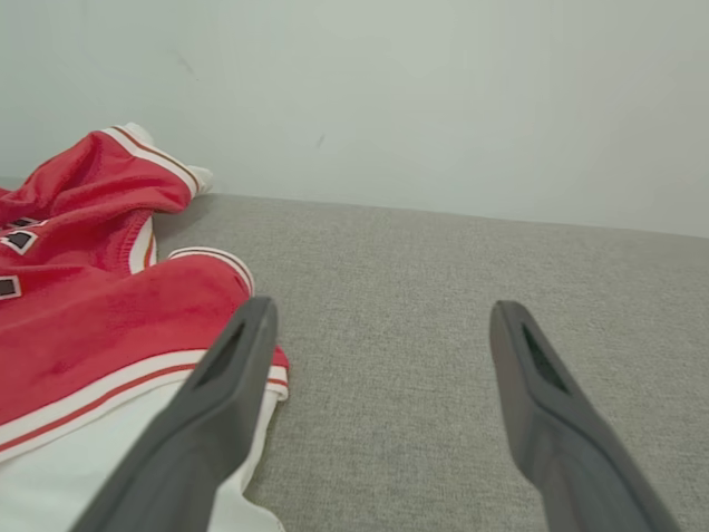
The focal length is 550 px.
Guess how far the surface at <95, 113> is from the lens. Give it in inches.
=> 27.4 in.
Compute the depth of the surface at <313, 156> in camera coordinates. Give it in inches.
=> 26.9 in.
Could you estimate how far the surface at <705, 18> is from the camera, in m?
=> 0.535 m.
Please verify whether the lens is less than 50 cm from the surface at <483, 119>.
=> No.
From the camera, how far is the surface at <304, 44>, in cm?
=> 61.5 cm.
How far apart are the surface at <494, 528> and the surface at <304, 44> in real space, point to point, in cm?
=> 54.7 cm.
